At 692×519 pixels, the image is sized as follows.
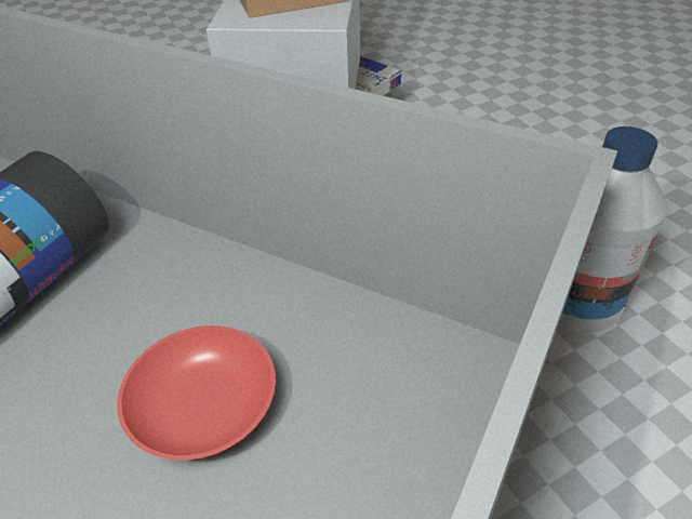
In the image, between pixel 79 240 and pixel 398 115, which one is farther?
pixel 79 240

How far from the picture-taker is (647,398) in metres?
0.406

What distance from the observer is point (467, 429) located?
0.390 metres

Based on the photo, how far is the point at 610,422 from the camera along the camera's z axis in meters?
0.394

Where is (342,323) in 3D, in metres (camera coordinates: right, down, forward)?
(-0.003, 0.049, 0.456)

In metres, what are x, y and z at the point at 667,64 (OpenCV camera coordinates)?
(0.389, -0.236, 0.731)

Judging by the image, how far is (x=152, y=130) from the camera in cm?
47.8

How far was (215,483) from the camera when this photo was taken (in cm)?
37.0

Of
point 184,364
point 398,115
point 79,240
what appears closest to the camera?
point 398,115

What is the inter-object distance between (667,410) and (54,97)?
530 millimetres

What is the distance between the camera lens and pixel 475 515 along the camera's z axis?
0.186 m

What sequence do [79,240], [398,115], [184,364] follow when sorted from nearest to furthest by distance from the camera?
[398,115] → [184,364] → [79,240]

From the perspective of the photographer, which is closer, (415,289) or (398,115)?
(398,115)

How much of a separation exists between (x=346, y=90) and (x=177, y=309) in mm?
218

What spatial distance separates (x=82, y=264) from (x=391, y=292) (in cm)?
26.2

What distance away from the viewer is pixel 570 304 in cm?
43.2

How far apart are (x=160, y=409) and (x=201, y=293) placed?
108mm

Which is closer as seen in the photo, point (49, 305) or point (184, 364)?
point (184, 364)

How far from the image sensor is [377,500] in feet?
1.180

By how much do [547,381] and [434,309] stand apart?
9.5 centimetres

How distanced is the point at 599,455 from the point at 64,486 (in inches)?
13.09

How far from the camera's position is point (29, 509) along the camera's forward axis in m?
0.362

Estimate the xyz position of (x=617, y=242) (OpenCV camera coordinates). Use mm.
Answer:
(172, -11, 383)
